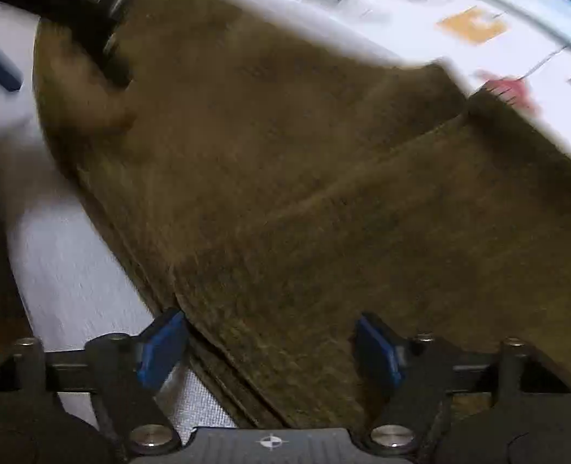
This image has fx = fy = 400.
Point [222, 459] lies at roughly 5.3 centimeters from the camera.
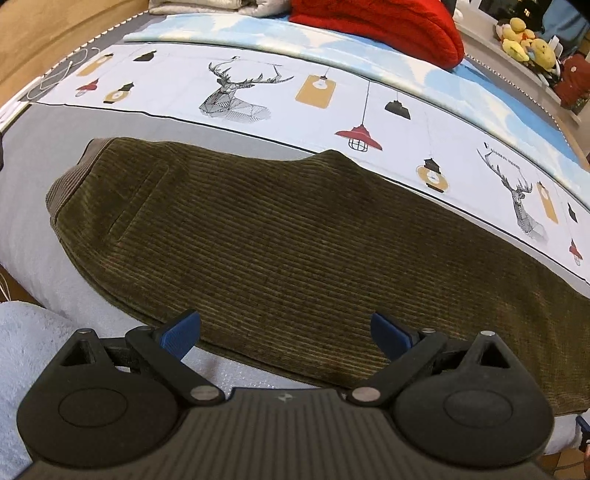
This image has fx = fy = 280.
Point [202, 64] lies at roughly 49.1 centimeters from the camera.
